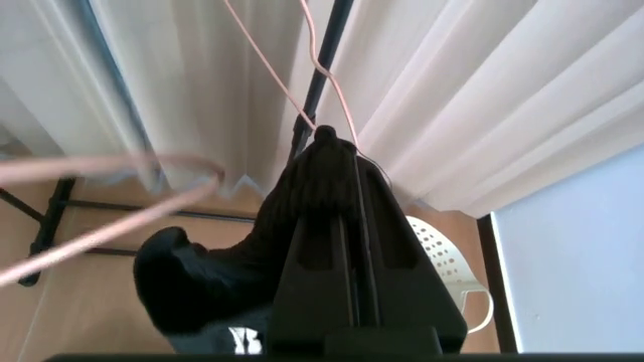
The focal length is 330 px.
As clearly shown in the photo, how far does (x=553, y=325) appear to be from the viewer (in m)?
1.12

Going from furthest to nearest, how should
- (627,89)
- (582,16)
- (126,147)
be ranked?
(126,147) → (627,89) → (582,16)

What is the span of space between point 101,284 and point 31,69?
70.6 centimetres

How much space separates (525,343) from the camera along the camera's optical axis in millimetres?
1218

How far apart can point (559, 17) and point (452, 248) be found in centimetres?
74.0

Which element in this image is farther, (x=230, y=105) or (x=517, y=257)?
(x=517, y=257)

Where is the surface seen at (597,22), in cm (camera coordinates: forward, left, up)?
(58.3, -49.2, 28.4)

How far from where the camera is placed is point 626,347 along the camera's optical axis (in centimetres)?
91.8

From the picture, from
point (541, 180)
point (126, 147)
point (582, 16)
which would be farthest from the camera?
point (541, 180)

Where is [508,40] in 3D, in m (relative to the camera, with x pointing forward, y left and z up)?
(0.618, -0.354, 0.266)

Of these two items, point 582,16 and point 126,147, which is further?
point 126,147

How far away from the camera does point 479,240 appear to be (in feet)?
4.89

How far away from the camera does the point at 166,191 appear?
1289mm

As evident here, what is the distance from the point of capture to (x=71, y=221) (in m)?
1.16

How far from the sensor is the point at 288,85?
2.463 feet

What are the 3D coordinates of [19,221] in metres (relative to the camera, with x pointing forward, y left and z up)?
(1.131, 1.051, -0.140)

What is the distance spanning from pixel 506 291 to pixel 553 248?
27.6cm

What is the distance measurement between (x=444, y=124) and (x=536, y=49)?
27.7cm

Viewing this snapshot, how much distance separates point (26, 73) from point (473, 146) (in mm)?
1172

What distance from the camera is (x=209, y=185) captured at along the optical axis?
1192 millimetres

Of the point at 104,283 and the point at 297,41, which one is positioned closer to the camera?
the point at 297,41

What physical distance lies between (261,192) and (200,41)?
0.77 m

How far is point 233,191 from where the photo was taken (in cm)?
134.0
